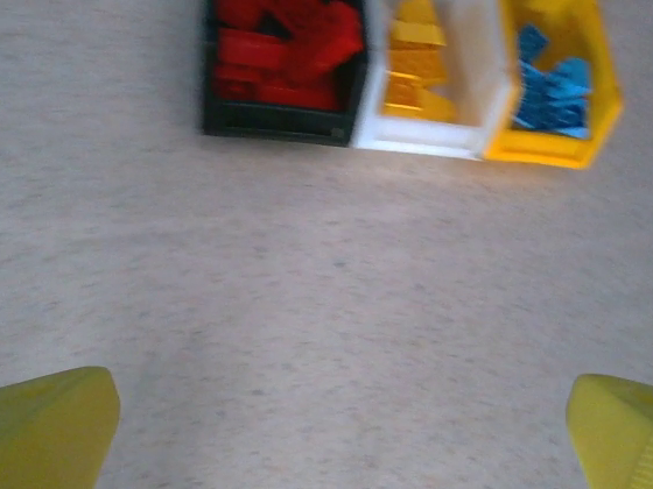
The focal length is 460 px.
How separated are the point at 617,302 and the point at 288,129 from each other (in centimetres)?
36.1

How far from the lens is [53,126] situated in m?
0.331

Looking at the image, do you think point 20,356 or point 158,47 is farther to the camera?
point 158,47

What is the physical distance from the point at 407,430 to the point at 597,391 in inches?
11.62

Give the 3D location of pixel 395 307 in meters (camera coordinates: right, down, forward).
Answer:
(0.057, 0.052, 0.374)

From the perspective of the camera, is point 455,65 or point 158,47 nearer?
point 158,47

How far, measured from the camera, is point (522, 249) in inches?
16.68

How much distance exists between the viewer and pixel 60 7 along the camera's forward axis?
0.352 m

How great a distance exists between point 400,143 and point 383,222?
0.223 ft

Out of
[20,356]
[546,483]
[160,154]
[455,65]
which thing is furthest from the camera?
[455,65]

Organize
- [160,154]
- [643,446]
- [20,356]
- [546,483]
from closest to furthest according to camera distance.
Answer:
[643,446]
[20,356]
[160,154]
[546,483]

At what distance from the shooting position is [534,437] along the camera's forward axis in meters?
0.383

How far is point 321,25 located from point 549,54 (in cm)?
27.4

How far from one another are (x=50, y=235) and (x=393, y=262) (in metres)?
0.257

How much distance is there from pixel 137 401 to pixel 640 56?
0.659m

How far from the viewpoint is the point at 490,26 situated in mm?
377

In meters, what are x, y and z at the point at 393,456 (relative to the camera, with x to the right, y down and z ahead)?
(0.051, 0.161, 0.346)

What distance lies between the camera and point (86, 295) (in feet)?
1.026

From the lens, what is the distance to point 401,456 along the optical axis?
1.142 ft

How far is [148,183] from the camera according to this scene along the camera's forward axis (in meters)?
0.341

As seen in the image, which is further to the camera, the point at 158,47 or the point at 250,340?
the point at 158,47

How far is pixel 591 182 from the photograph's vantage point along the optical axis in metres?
0.468

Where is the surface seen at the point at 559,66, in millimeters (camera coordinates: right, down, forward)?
(220, -168, 416)
